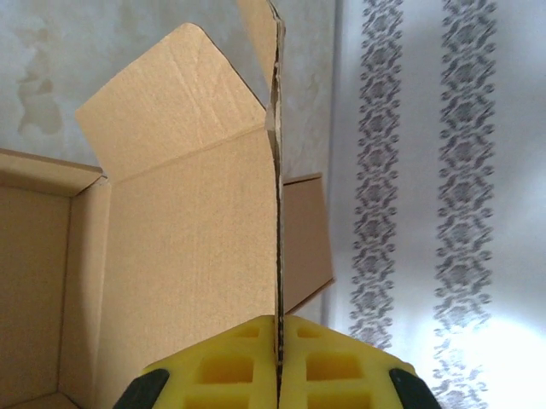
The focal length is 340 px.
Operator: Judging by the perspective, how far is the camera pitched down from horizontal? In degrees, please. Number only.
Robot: 38
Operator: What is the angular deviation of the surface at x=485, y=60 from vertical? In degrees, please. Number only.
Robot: 2
